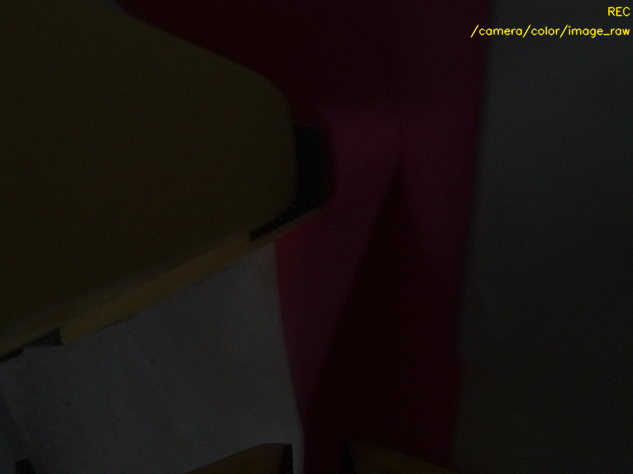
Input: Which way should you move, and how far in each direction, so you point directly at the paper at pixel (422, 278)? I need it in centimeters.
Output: right 1.6 / up 3.7
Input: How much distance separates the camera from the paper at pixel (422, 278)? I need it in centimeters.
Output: 8.0
